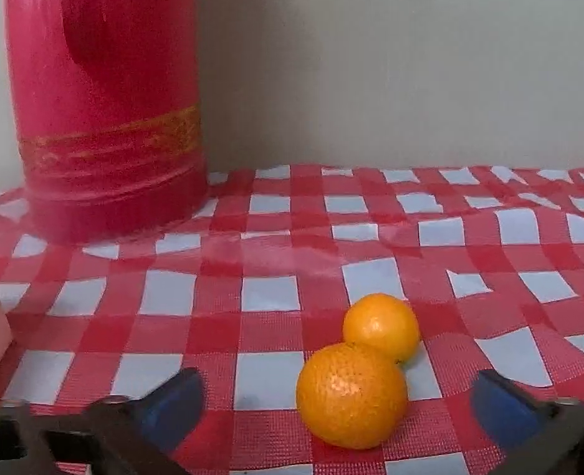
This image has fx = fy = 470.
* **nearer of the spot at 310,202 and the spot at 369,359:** the spot at 369,359
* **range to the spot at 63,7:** 20.6 cm
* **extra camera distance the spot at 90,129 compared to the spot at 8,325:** 6.1 cm
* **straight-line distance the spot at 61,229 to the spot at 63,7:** 14.5 cm
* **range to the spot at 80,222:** 28.5 cm
